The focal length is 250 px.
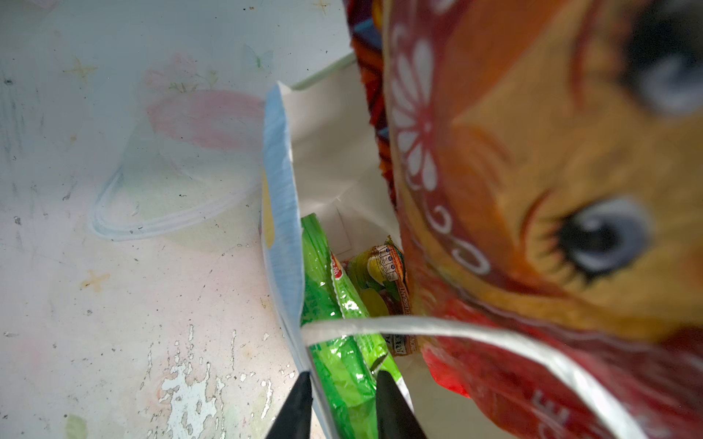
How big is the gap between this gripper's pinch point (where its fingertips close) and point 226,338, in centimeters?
24.9

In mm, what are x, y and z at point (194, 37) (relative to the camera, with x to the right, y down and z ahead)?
(-191, -239, 317)

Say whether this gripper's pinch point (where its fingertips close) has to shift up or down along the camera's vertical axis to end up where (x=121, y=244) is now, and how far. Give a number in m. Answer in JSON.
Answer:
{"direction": "up", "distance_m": 0.042}

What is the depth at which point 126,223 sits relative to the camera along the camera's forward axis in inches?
10.70

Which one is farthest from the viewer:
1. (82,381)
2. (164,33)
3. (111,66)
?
(164,33)

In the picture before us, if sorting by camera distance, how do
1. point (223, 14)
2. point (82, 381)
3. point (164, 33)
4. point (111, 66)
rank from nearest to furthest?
1. point (82, 381)
2. point (111, 66)
3. point (164, 33)
4. point (223, 14)

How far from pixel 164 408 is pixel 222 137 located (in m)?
0.299

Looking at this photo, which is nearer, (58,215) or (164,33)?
(58,215)

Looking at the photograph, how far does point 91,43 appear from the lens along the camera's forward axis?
0.917 feet

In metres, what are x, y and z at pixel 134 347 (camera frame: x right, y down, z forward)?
(-0.224, 0.112, 0.263)

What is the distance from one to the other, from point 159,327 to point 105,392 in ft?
0.235

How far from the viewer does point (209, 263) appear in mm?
295

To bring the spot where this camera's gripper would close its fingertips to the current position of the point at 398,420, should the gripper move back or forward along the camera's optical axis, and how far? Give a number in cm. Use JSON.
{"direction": "back", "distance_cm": 2.7}

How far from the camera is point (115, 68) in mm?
284

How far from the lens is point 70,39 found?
0.273 metres

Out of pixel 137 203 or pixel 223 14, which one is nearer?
pixel 137 203

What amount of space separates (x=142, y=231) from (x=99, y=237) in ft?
0.127

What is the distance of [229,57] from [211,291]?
28.6 centimetres

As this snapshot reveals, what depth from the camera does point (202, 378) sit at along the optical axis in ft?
0.921

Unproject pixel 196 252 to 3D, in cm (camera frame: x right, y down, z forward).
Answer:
(-17.3, 1.9, 29.1)

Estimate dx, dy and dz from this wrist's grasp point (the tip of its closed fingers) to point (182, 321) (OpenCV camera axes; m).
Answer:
(-0.182, 0.040, 0.185)

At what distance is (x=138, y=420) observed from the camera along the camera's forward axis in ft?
0.847

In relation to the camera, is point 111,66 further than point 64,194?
Yes

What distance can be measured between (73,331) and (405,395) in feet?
1.077

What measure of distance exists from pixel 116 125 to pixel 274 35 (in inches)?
9.08

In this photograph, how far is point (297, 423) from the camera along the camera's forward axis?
6.7 cm

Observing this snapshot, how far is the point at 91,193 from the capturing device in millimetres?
264
